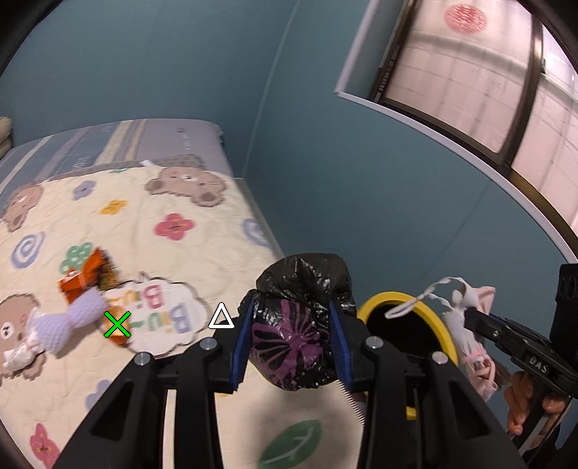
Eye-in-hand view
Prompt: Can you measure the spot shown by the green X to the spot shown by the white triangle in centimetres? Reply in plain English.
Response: Roughly 17.3 centimetres in a straight line.

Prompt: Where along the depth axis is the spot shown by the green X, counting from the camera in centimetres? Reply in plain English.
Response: Roughly 24.3 centimetres.

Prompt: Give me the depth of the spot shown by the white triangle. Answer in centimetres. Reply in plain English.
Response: Its depth is about 32.3 centimetres.

